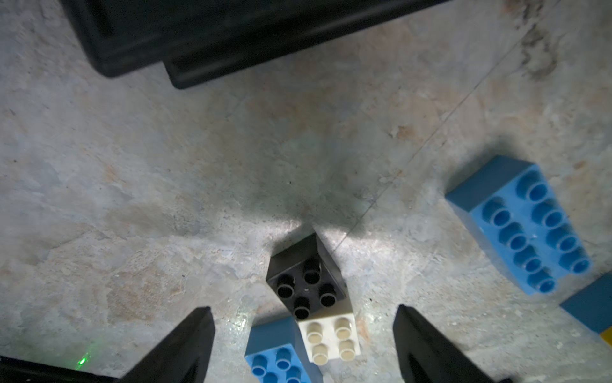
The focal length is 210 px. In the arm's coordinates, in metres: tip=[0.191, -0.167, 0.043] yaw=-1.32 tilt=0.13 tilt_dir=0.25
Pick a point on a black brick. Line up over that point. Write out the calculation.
Black brick: pixel (306, 285)
Spot straight below the gripper: (302, 287)
Gap right in the picture ≈ 0.001 m
Gap up in the picture ≈ 0.002 m
Picture right, in the arm's axes = (cos(yaw), sin(yaw)) = (cos(-1.32), sin(-1.32)) = (0.248, -0.969)
Picture up, in the arm's axes = (-sin(yaw), cos(yaw)) = (0.969, 0.248)
Move = gap right × picture right + gap up × picture up = 0.001 × (0.248, -0.969) + 0.002 × (0.969, 0.248) = (0.002, 0.000) m
New position = tip + move = (0.191, -0.167) + (0.002, 0.000) = (0.193, -0.167) m
Distance to move = √(0.002² + 0.000²) = 0.002 m
Lined up to begin with (within 0.02 m)? 0.002 < 0.02, so yes
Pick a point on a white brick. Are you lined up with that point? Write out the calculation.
White brick: pixel (331, 341)
Spot straight below the gripper: (302, 287)
Gap right in the picture ≈ 0.017 m
Gap up in the picture ≈ -0.036 m
Picture right, in the arm's axes = (cos(yaw), sin(yaw)) = (cos(-1.32), sin(-1.32)) = (0.248, -0.969)
Picture up, in the arm's axes = (-sin(yaw), cos(yaw)) = (0.969, 0.248)
Move = gap right × picture right + gap up × picture up = 0.017 × (0.248, -0.969) + (-0.036) × (0.969, 0.248) = (-0.031, -0.025) m
New position = tip + move = (0.191, -0.167) + (-0.031, -0.025) = (0.160, -0.192) m
Distance to move = √((-0.031)² + (-0.025)²) = 0.040 m
Lined up (within 0.02 m)? 0.040 ≥ 0.02, so no
